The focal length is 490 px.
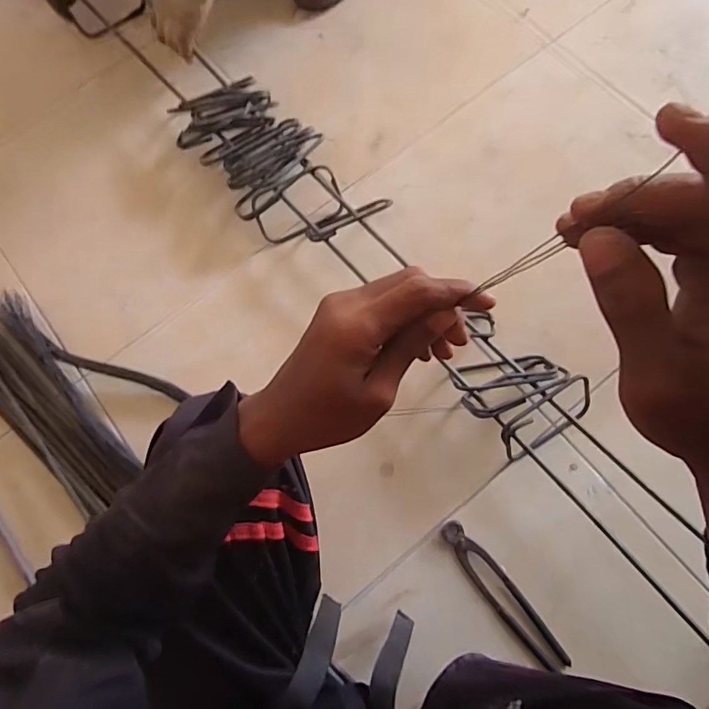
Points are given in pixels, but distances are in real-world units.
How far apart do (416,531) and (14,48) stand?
1.158 metres

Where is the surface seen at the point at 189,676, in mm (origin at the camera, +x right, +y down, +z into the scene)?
(-112, 219, 335)

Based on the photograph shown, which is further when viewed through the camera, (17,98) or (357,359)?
(17,98)

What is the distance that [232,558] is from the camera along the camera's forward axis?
34.1 centimetres

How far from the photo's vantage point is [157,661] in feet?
1.045

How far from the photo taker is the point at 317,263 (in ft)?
2.633

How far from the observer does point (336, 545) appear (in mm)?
683

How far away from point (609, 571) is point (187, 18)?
104.8 cm

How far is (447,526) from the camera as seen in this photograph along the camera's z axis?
2.166ft

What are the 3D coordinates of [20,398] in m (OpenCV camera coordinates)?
(-0.495, 0.065, 0.732)

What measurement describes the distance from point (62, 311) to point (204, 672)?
63.2 cm

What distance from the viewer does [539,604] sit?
25.84 inches

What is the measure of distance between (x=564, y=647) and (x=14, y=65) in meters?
1.360

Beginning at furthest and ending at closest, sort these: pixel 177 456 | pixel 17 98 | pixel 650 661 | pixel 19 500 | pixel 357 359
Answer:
pixel 17 98
pixel 19 500
pixel 650 661
pixel 177 456
pixel 357 359

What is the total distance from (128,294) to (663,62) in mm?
944

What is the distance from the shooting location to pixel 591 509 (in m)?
0.670

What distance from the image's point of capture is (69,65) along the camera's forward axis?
95.0cm

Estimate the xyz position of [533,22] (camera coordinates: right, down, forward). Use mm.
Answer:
(324, -602, 895)

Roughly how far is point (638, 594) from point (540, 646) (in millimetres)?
134

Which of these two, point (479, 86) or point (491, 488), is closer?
point (491, 488)

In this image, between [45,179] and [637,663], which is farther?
[45,179]

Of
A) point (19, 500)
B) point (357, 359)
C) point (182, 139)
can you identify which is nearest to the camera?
point (357, 359)

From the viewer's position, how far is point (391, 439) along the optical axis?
0.711m
